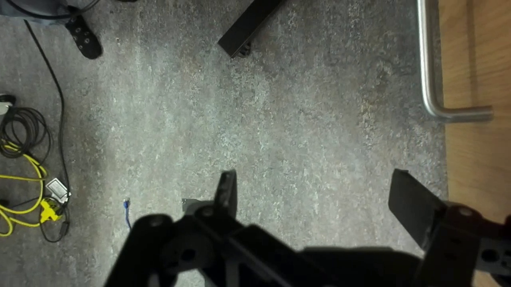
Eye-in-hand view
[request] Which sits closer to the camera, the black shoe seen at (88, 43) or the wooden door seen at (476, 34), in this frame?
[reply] The wooden door.
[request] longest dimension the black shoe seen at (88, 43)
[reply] 17.7cm.
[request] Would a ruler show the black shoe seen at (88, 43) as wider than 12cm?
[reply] No.
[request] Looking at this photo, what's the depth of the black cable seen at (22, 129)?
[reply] 130.3cm.
